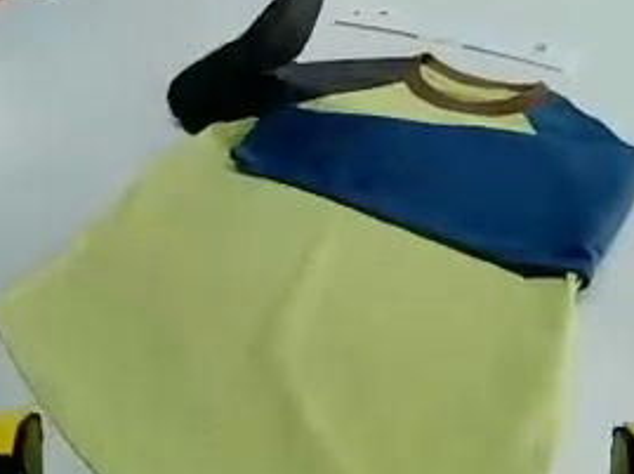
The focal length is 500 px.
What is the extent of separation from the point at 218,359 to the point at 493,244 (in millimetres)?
179

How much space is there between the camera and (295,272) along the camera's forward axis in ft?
1.016

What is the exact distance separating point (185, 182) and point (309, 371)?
0.654ft

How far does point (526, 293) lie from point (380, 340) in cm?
9.0

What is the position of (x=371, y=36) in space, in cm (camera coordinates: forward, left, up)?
(52.1, -6.1, 22.3)

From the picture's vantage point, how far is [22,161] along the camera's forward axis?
46.5 centimetres

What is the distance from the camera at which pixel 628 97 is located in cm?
38.2

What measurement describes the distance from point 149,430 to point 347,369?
114mm

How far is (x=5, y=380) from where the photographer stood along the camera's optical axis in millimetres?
279

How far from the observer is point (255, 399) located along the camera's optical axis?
0.836 feet

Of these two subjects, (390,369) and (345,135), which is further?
(345,135)

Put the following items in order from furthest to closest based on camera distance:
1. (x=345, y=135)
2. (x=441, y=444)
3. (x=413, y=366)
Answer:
(x=345, y=135)
(x=413, y=366)
(x=441, y=444)

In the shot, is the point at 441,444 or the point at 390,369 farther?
the point at 390,369

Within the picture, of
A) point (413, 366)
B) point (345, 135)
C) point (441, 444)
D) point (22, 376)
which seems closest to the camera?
point (441, 444)

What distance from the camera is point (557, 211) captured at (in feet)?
0.982

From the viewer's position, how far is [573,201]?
30.2 cm

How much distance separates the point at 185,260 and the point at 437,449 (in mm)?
203

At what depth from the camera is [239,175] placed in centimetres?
38.4

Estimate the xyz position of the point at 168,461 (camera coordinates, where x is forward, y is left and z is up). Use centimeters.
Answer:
(23.5, 7.7, -11.9)

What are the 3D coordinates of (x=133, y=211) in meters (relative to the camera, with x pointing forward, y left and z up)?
(0.374, 0.146, 0.019)

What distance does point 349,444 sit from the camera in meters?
0.230

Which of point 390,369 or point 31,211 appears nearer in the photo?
point 390,369

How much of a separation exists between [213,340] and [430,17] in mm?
456
